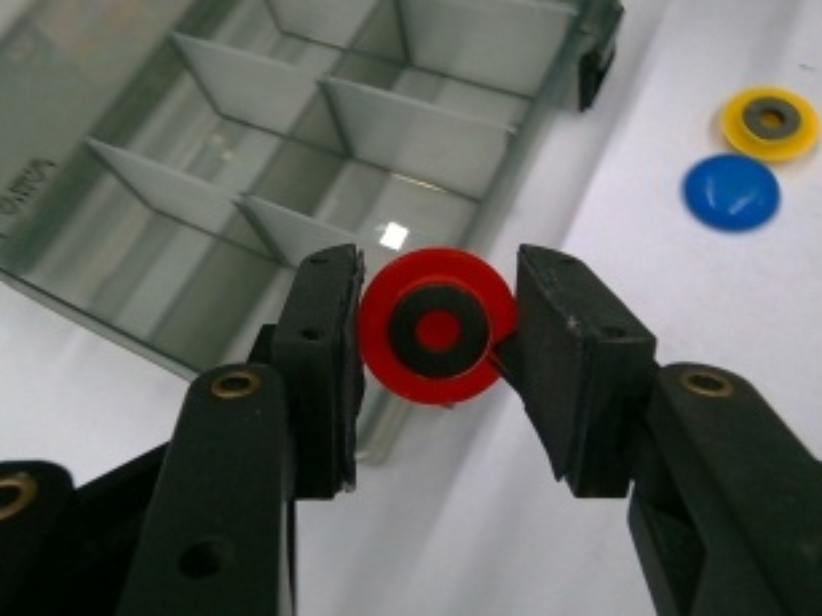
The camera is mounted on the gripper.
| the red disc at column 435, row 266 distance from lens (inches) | 3.9 |
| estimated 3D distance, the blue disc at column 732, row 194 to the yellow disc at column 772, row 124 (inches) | 1.2 |
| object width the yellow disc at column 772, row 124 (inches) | 1.1 |
